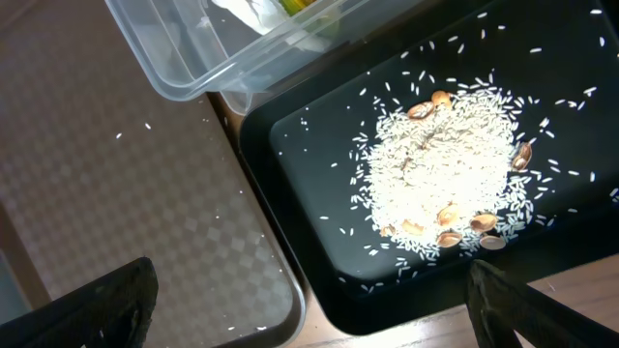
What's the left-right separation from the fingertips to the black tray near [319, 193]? right: 1 cm
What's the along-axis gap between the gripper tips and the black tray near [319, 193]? 16 cm
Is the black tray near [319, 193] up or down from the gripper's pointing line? down
